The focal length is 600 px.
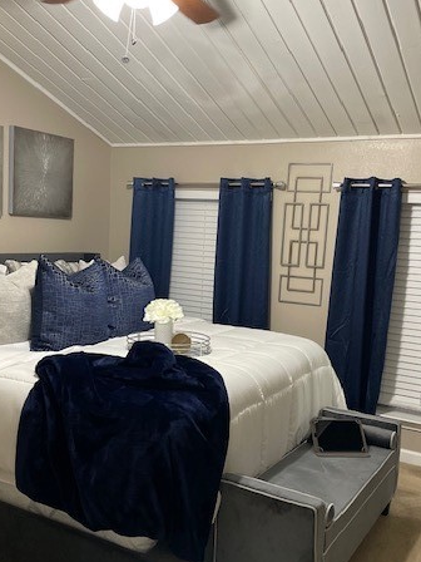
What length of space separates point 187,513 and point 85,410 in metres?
0.53

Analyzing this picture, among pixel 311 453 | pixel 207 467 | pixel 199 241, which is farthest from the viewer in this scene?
pixel 199 241

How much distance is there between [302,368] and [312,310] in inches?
48.2

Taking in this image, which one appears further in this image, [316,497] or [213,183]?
[213,183]

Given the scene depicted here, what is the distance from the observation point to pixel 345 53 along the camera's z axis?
3.35m

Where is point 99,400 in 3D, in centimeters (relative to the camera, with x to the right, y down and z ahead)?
(-42, 46, 227)

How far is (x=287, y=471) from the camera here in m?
2.85

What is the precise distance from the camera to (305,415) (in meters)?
3.23

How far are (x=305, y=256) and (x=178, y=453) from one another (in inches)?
101

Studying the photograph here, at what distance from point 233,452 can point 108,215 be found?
3.17 m

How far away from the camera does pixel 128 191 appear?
16.9 feet

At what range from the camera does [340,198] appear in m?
4.22

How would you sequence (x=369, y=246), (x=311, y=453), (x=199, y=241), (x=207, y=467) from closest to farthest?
(x=207, y=467)
(x=311, y=453)
(x=369, y=246)
(x=199, y=241)

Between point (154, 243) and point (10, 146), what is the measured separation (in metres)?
1.39

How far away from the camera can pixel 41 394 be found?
2.34m

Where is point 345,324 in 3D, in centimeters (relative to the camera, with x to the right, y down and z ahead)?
(93, 30, 420)

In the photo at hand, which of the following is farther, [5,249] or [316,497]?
[5,249]

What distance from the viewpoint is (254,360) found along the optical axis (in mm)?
2999

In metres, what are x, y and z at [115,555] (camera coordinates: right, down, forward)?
(-0.35, 1.01, 2.18)

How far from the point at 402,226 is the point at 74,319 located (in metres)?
2.35

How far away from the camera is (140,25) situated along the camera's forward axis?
350cm

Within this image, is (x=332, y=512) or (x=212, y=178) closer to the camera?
(x=332, y=512)

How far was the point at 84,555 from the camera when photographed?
88.5 inches
